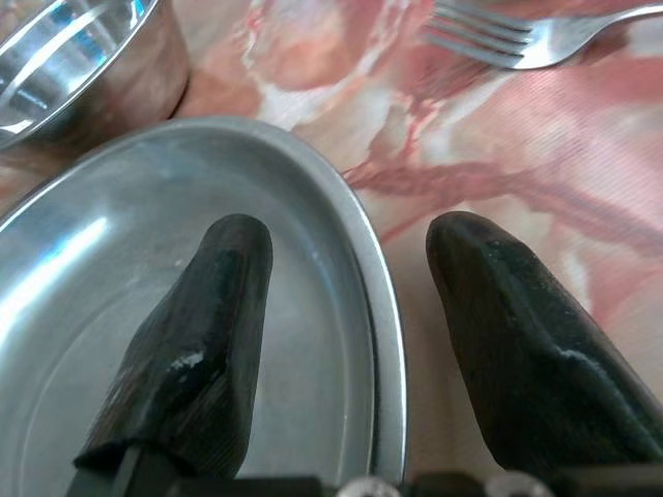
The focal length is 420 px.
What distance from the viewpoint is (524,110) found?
0.430ft

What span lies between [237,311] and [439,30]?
150 millimetres

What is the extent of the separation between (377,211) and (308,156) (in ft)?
0.091

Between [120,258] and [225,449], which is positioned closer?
[225,449]

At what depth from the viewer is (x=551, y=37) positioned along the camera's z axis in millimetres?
137

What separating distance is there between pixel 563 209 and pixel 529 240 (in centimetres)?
1.2

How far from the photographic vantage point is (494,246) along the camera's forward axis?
7.6cm

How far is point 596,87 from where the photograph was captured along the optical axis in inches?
4.93

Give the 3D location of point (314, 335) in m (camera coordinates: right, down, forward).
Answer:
(-0.005, 0.025, 0.115)

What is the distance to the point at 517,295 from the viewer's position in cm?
6.5

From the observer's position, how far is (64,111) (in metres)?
0.152

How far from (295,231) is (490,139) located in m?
0.067

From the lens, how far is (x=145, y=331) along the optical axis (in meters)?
0.063

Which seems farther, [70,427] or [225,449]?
[70,427]

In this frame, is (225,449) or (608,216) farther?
(608,216)

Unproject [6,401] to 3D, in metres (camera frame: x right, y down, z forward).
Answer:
(-0.116, 0.055, 0.148)

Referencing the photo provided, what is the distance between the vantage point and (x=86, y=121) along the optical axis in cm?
16.1

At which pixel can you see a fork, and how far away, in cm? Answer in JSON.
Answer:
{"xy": [527, 36], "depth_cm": 14.1}
